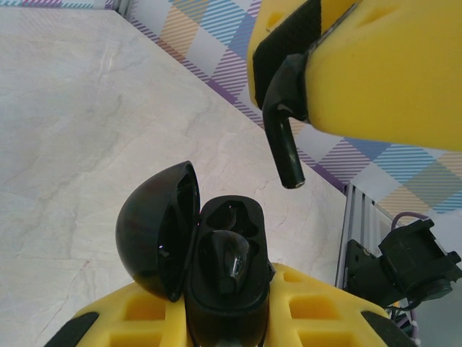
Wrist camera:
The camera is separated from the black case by 2.4 in.
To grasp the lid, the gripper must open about 0.8 in.
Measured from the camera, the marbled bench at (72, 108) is 15.7 in away.
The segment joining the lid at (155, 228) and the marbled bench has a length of 16.0 in.
